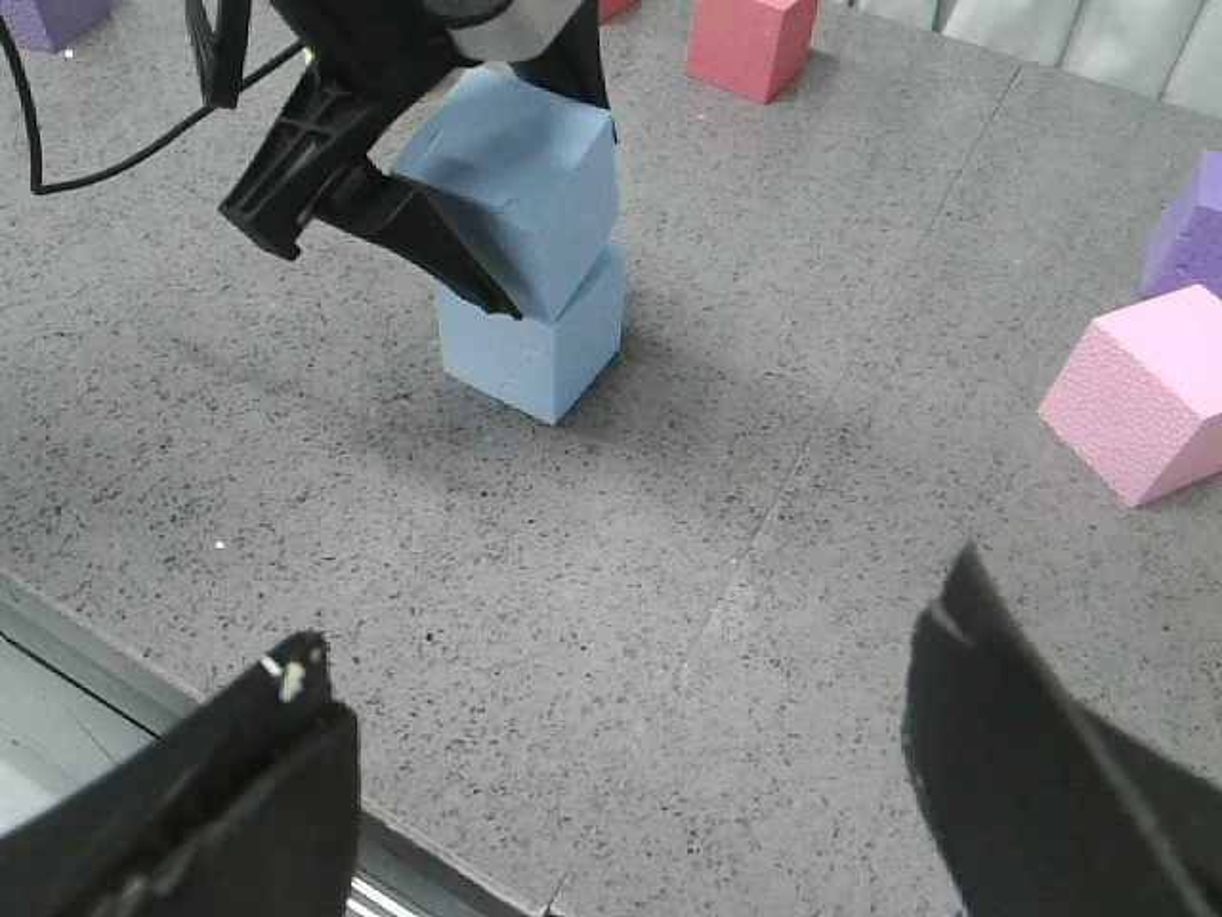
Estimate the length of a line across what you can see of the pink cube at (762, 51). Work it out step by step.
Physical span ≈ 7.7 cm
Opposite edges: (690, 51), (808, 51)
Span in the image = 808 − 690 = 118 px
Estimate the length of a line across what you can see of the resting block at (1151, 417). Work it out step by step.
Physical span ≈ 8.0 cm
Opposite edges: (1114, 311), (1176, 488)
Span in the image = √((1176 − 1114)² + (488 − 311)²) = 188 px
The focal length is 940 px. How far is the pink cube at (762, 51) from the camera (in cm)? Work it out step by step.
Depth = focal length × physical span / span in the image = 940 × 7.7 / 118 = 61.3 cm
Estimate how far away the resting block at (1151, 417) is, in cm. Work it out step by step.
Depth = focal length × physical span / span in the image = 940 × 8.0 / 188 = 40.0 cm
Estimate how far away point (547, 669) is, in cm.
34.1
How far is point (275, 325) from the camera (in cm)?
44.5
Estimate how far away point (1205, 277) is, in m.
0.48
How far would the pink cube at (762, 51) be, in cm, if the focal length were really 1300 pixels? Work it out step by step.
Depth = focal length × physical span / span in the image = 1300 × 7.7 / 118 = 84.8 cm
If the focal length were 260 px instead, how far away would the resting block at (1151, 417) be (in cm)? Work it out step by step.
Depth = focal length × physical span / span in the image = 260 × 8.0 / 188 = 11.1 cm
